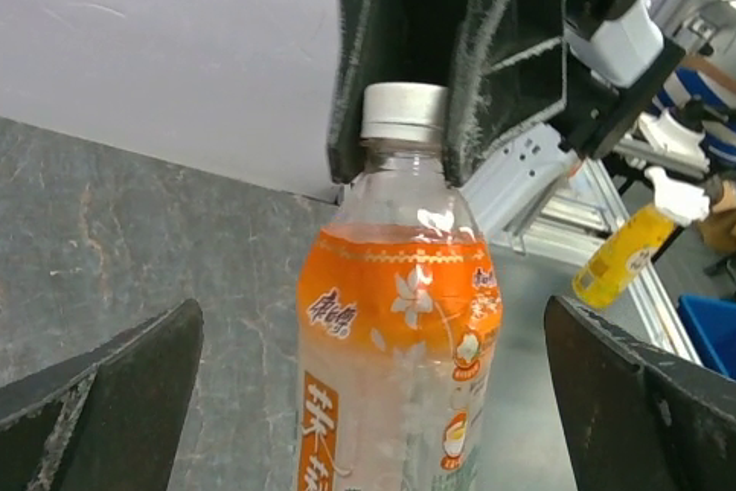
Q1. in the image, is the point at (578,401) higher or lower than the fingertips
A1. lower

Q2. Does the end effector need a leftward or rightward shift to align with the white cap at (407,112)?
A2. right

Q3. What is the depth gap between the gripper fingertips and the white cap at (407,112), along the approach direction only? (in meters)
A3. roughly 0.051 meters

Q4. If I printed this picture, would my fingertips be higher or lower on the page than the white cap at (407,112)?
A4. lower

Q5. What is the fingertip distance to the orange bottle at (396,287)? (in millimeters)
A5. roughly 8 millimeters

